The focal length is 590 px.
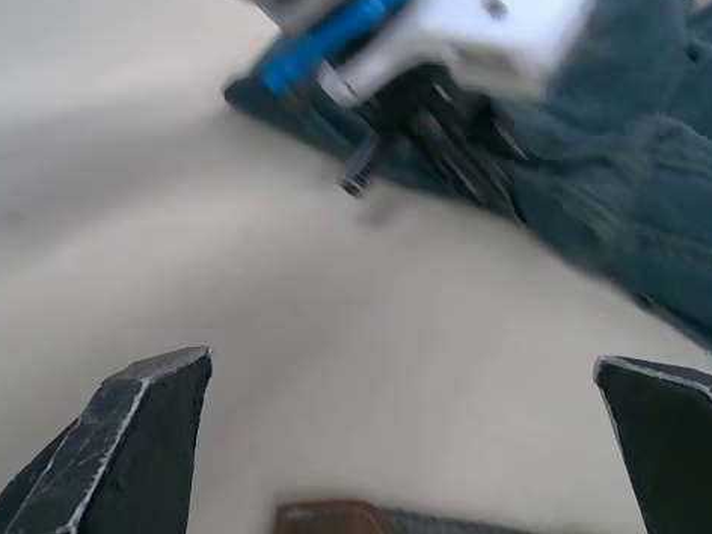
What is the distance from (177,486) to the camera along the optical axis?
81 mm

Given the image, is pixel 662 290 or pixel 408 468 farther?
pixel 662 290

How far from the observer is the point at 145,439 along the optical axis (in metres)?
0.071

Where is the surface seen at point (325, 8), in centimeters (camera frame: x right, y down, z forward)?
(-1.2, -9.9, 23.3)

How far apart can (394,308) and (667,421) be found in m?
0.167

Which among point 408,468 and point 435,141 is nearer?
point 408,468

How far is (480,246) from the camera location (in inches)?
10.73

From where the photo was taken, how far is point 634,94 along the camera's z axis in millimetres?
344

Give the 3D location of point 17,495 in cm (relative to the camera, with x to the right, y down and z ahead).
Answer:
(-3.5, 2.4, 6.1)

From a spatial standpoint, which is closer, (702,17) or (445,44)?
(445,44)

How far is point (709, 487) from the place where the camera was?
7.1 centimetres

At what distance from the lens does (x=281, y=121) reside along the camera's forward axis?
31.0cm

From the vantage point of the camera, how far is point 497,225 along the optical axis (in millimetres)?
283

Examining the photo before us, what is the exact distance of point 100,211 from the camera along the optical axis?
0.268 meters

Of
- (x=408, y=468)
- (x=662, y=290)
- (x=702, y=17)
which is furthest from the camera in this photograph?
(x=702, y=17)

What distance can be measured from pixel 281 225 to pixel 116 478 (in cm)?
21.2

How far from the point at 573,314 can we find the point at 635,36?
0.793 ft

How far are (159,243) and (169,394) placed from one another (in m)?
0.189

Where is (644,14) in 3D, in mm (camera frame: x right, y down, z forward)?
(202, -176, 415)

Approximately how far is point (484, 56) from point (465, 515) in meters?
0.159

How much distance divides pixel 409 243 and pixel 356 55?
8.3 centimetres

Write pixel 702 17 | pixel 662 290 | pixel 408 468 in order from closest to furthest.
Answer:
pixel 408 468
pixel 662 290
pixel 702 17

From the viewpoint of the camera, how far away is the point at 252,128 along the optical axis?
1.034 feet
